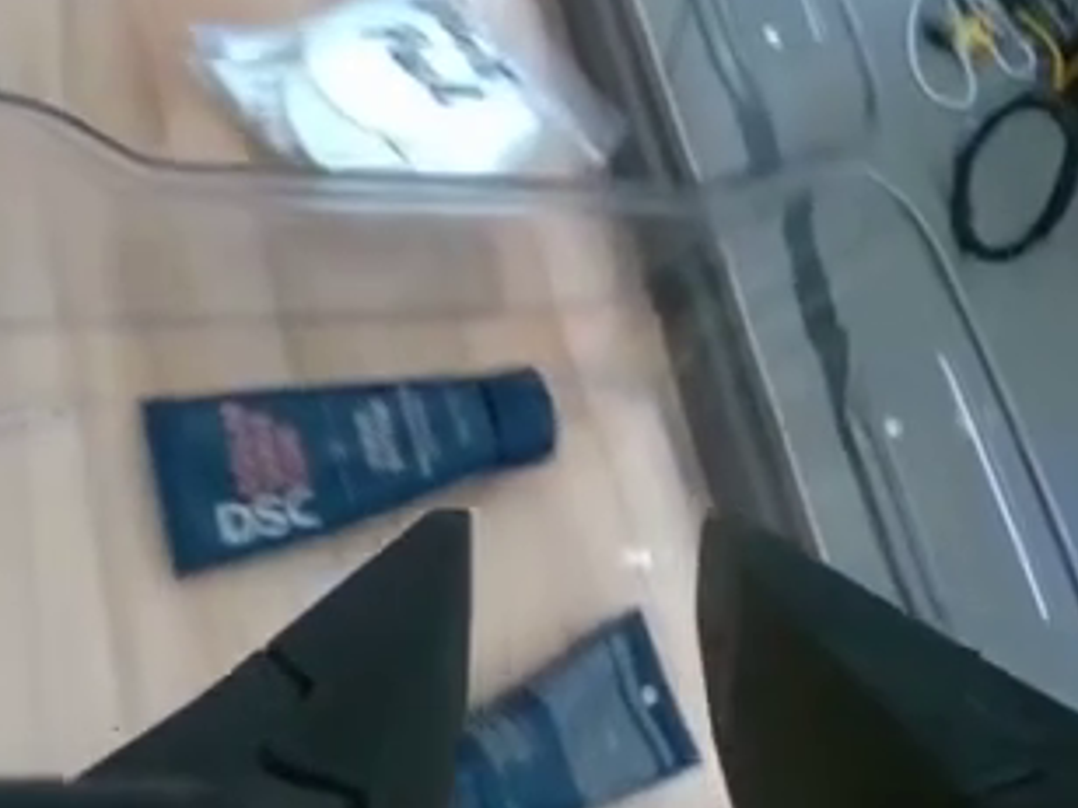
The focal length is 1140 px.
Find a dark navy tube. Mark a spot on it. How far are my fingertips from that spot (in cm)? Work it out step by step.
Where the fingertips would meet: pixel (610, 553), depth ≈ 10.9 cm
Dark navy tube: pixel (281, 459), depth ≈ 28.5 cm
Forward = object depth − fingertip depth = 28.5 − 10.9 = 17.6 cm
Right of the fingertips ≈ -6.5 cm
Down from the fingertips ≈ 0.6 cm
Distance = √(forward² + right² + down²) = √(17.6² + (-6.5)² + 0.6²) = 18.8 cm
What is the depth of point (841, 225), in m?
0.299
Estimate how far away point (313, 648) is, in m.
0.074
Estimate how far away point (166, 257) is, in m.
0.307
